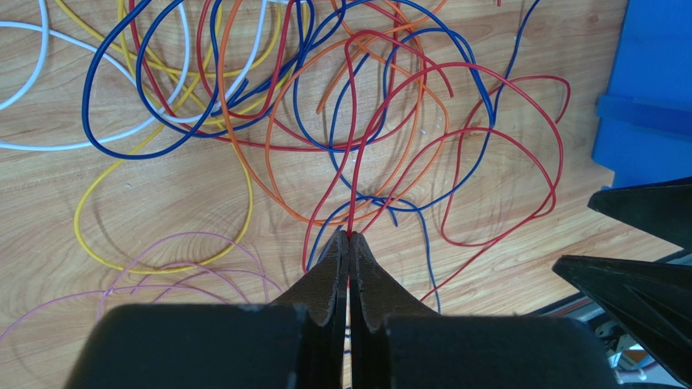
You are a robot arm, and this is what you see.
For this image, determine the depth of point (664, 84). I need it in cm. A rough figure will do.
Around 23 centimeters.
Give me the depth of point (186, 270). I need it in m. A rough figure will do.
Around 0.21 meters.
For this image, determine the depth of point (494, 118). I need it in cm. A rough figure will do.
Around 23 centimeters.
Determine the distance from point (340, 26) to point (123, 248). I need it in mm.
Around 168 millimeters.
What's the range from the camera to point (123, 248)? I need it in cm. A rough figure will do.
Around 19 centimeters.
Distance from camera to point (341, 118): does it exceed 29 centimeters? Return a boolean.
False
